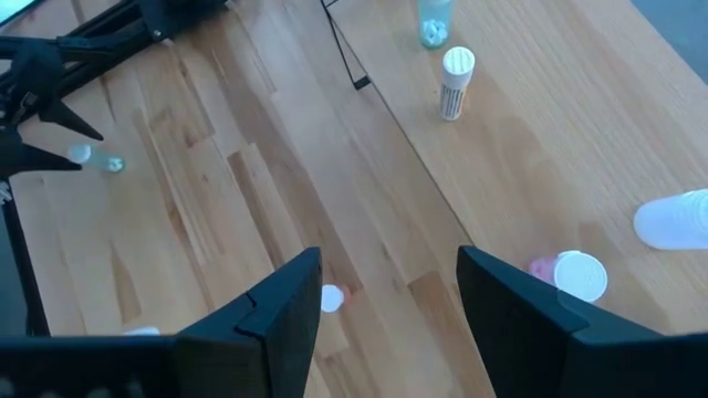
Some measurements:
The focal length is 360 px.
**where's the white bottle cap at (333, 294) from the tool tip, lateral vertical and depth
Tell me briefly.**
The move is 3.8 centimeters left, 15.7 centimeters down and 20.5 centimeters forward.

